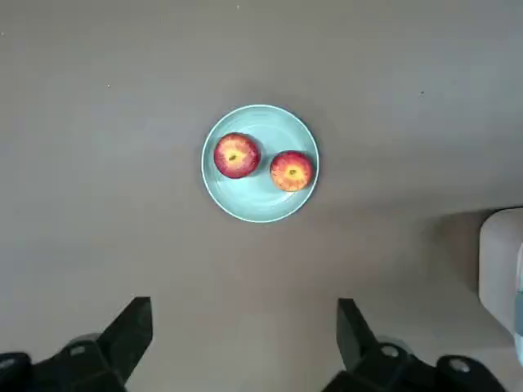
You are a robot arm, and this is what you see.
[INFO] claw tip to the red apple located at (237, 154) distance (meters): 0.36
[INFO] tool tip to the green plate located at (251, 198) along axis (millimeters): 412
